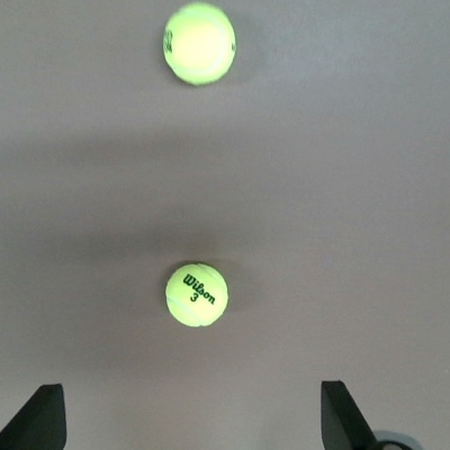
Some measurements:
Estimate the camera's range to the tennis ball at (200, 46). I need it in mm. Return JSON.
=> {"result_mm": 377}
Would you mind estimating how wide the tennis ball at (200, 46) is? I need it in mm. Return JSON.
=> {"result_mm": 62}
